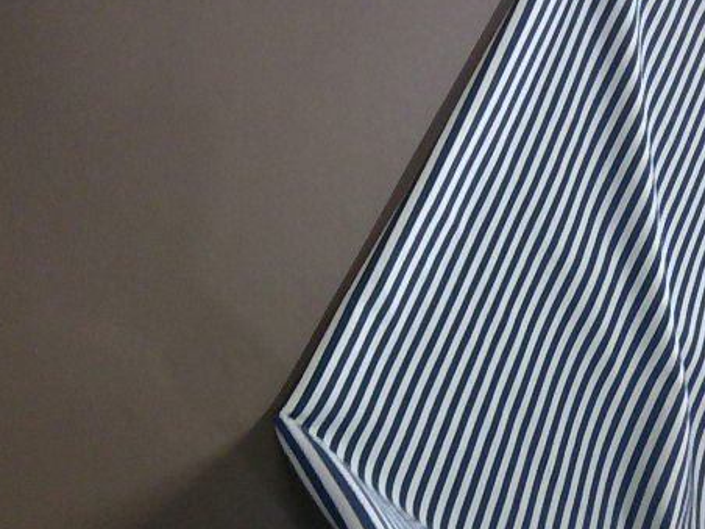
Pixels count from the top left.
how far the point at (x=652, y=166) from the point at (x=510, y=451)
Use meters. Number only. 0.161
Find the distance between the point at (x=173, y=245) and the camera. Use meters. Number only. 0.253
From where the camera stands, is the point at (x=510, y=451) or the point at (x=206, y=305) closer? point at (x=206, y=305)
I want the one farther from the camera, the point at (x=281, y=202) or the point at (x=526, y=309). point at (x=526, y=309)
